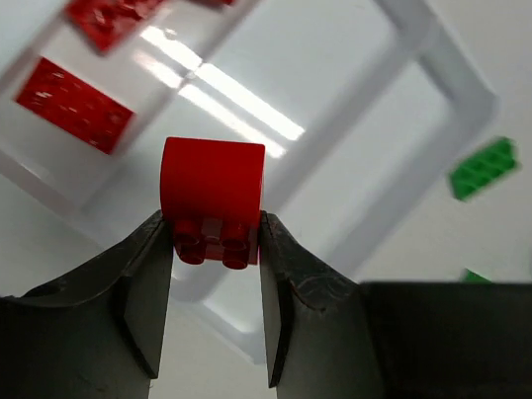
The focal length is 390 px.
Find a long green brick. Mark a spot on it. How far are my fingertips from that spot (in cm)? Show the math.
Where the fingertips would meet: at (216, 221), depth ~ 14.9 cm
Long green brick: at (493, 161), depth ~ 33.8 cm
Ahead = object depth - fingertip depth = 33.8 - 14.9 = 18.9 cm
Right of the fingertips ~ 23.7 cm
Down from the fingertips ~ -3.1 cm
Straight-line distance = sqrt(ahead**2 + right**2 + down**2) = sqrt(18.9**2 + 23.7**2 + (-3.1)**2) = 30.5 cm
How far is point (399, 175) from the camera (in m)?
0.320
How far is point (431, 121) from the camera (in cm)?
32.3
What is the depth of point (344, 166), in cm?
31.1
